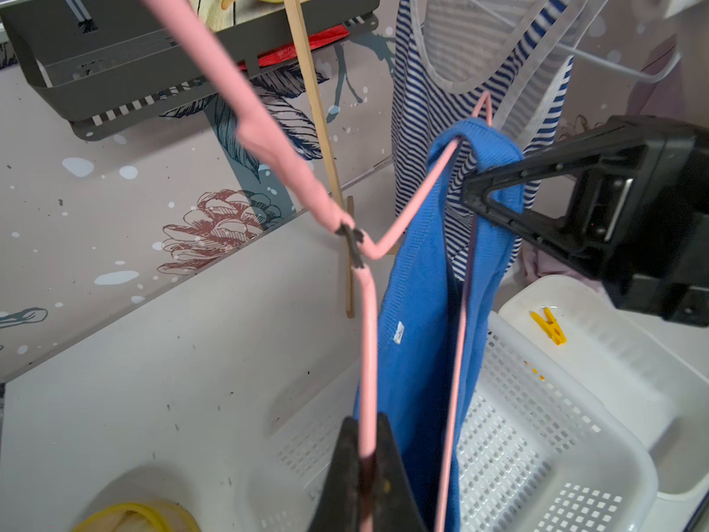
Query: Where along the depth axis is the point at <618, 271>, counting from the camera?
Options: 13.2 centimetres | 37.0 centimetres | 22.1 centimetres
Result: 13.2 centimetres
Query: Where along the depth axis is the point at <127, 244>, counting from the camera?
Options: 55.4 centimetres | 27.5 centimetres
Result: 55.4 centimetres
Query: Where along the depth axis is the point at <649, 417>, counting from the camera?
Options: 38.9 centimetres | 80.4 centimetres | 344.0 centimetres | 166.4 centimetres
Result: 38.9 centimetres
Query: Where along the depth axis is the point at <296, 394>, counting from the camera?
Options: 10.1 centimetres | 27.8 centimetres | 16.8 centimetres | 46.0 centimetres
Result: 46.0 centimetres
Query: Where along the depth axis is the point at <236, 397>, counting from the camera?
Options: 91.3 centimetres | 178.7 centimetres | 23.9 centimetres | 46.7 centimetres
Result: 46.7 centimetres
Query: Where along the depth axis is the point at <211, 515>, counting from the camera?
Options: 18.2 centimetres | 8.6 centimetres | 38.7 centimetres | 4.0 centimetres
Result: 38.7 centimetres
